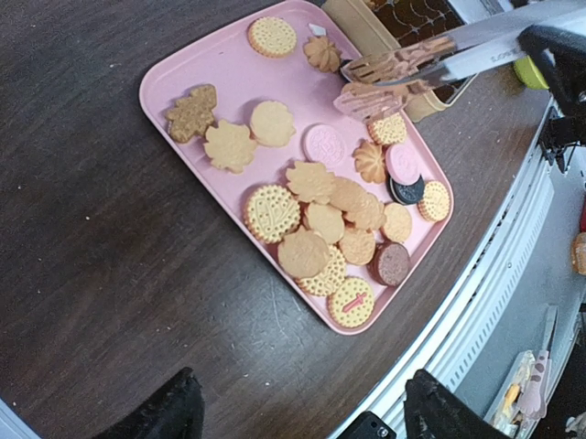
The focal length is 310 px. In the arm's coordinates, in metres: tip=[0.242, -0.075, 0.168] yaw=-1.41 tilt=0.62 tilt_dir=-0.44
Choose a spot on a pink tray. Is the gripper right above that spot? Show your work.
Pink tray: pixel (222, 59)
Spot straight below the gripper: (229, 306)
Offset right in the picture: about -0.017 m
Offset up in the picture: about 0.218 m
Picture right, in the arm's axes = (cos(yaw), sin(yaw)) = (cos(-1.41), sin(-1.41)) = (0.160, -0.987)
Picture up, in the arm's axes = (-sin(yaw), cos(yaw)) = (0.987, 0.160)
Move = offset right * picture right + offset up * picture up = -0.017 * (0.160, -0.987) + 0.218 * (0.987, 0.160) = (0.212, 0.052) m
New position = tip + move = (0.242, -0.075) + (0.212, 0.052) = (0.454, -0.023) m
Length of the move = sqrt(0.212^2 + 0.052^2) = 0.218 m
Lined up (within 0.02 m)? 0.218 >= 0.02, so no
